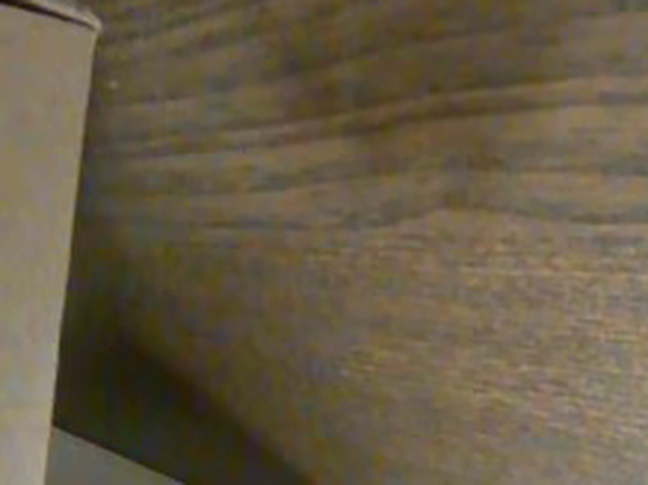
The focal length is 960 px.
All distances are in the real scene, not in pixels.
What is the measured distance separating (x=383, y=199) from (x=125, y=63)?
56mm

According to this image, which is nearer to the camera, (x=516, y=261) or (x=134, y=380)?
(x=516, y=261)

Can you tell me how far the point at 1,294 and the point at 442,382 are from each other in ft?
0.23

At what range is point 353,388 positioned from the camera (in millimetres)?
166

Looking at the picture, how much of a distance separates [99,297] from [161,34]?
78 millimetres

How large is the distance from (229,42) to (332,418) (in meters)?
0.07

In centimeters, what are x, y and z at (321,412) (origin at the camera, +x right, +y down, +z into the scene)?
(0.0, 3.1, 17.7)

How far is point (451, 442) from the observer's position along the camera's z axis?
0.15 metres

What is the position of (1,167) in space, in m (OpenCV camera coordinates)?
(-0.035, -0.008, 0.105)

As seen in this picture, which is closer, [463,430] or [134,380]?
[463,430]

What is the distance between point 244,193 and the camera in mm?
161

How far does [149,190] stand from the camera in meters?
0.18

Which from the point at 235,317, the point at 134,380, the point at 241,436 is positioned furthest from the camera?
the point at 134,380

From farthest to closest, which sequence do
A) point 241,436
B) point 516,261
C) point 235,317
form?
point 241,436 > point 235,317 > point 516,261

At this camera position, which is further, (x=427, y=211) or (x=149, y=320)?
(x=149, y=320)

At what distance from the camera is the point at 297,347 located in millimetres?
173

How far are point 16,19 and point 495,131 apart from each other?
0.06m

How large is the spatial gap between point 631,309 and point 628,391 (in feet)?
0.04

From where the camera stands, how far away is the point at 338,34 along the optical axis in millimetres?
129

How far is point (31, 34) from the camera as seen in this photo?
0.10 metres

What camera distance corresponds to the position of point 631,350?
0.398 feet

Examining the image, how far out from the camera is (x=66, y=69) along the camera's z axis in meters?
0.11

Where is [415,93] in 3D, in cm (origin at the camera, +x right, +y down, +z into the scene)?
(1.2, -2.0, 12.5)
